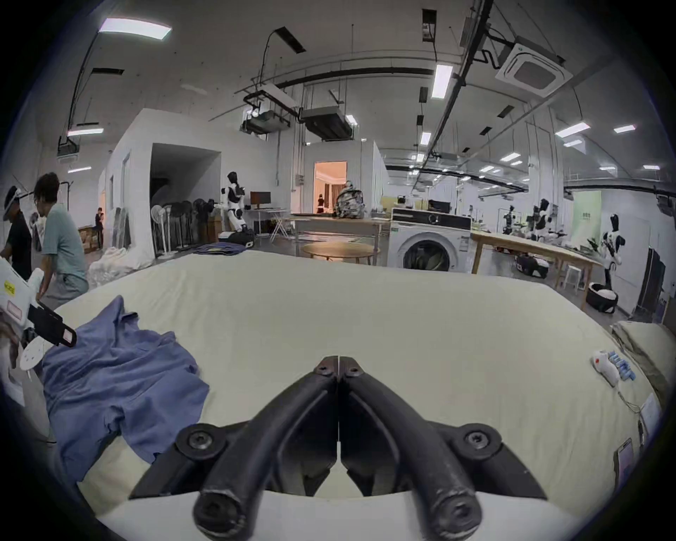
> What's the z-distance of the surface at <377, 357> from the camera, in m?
Roughly 0.349 m.
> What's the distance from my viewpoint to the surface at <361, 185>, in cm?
About 593.9 cm.
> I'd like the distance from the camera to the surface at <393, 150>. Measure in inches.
Close to 301.0 in.
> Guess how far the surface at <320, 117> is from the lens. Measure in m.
Roughly 4.272 m from the viewpoint.
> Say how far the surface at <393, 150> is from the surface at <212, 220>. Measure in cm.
~768.0 cm
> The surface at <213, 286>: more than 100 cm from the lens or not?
no
